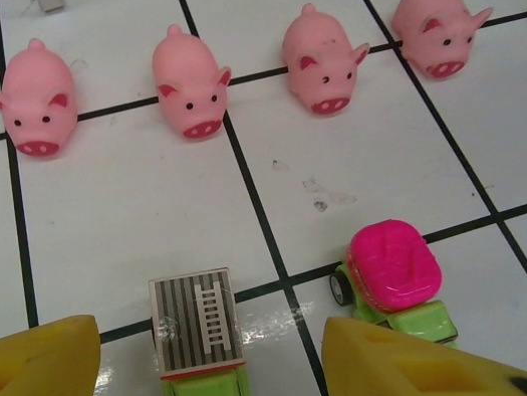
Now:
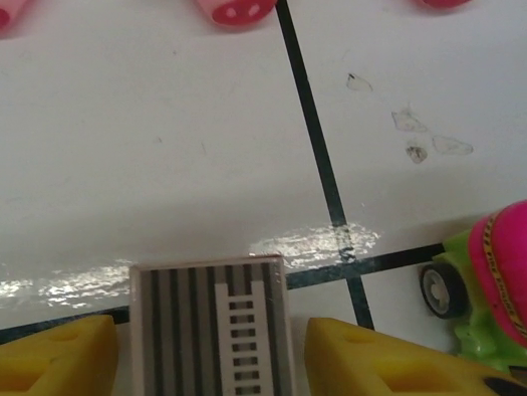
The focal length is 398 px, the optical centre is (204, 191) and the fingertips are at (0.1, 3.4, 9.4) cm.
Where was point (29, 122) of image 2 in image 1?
[74, 210]
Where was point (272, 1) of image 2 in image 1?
[219, 122]
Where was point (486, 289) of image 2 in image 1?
[355, 281]
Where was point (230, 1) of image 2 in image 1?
[192, 126]
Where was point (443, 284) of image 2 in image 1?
[338, 284]
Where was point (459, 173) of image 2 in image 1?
[348, 215]
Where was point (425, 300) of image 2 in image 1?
[334, 297]
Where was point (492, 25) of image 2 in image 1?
[359, 121]
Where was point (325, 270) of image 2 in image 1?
[269, 285]
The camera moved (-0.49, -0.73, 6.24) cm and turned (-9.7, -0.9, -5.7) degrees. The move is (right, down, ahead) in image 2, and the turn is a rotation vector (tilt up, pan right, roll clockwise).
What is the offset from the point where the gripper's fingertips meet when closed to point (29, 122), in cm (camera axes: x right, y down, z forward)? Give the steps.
Same point in image 1: (74, 210)
Lens distortion: small
Corrected for the turn = (74, 210) rotated by (9.7, 0.9, 5.7) degrees = (82, 130)
Parallax in x = 82 - 29 = 53 px
Pixels from centre = 82 - 204 = -122 px
Depth = (focal length × move right - pixels from centre × move ahead) / parallax = (398 × (-0.49) - (-122) × 6.24) / 53 = (-195.02 - (-761.28)) / 53 = 566.26 / 53 = 10.7 cm
Right of the camera = (x - centre x) × depth / focal length = (29 - 204) × 10.7 / 398 = -4.7 cm
Down from the camera = (y - centre y) × depth / focal length = (122 - 191) × 10.7 / 398 = -1.9 cm
From the fingertips = (right, down, depth) - fingertips = (-4.7, -1.9, 10.7) - (0.1, 3.4, 9.4) = (-4.8, -5.3, 1.3) cm
Between the fingers? no
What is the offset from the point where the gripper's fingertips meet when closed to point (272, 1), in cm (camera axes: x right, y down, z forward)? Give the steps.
Same point in image 1: (219, 122)
Lens distortion: small
Corrected for the turn = (219, 122) rotated by (9.7, 0.9, 5.7) degrees = (237, 52)
Parallax in y = 52 - 1 = 51 px
Pixels from centre = 52 - 191 = -139 px
Depth = (focal length × move down - pixels from centre × move ahead) / parallax = (398 × (-0.73) - (-139) × 6.24) / 51 = (-290.54 - (-867.36)) / 51 = 576.82 / 51 = 11.3 cm
Right of the camera = (x - centre x) × depth / focal length = (272 - 204) × 11.3 / 398 = 1.9 cm
Down from the camera = (y - centre y) × depth / focal length = (1 - 191) × 11.3 / 398 = -5.4 cm
From the fingertips = (right, down, depth) - fingertips = (1.9, -5.4, 11.3) - (0.1, 3.4, 9.4) = (1.8, -8.8, 1.9) cm
Between the fingers? no
